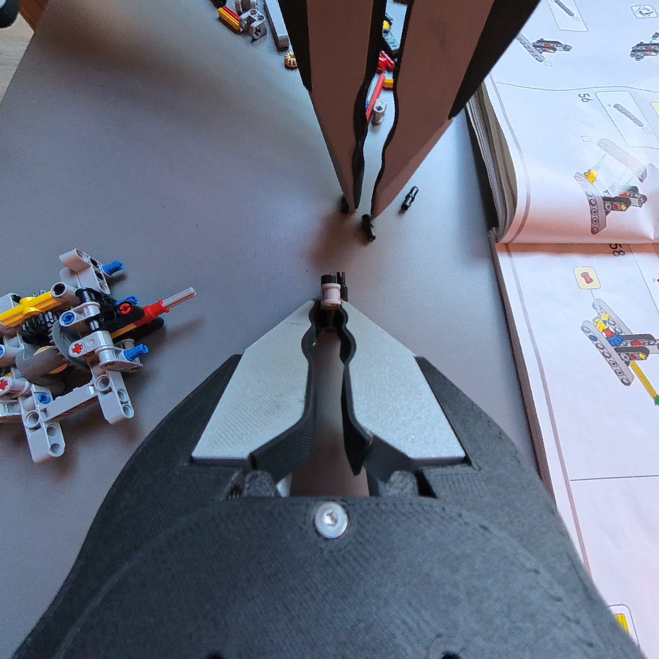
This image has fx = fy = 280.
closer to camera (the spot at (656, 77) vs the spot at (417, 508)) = The spot at (417, 508)
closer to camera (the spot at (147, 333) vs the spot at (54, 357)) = The spot at (54, 357)
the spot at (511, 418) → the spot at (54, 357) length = 221 millimeters
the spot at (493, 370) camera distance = 151 millimeters
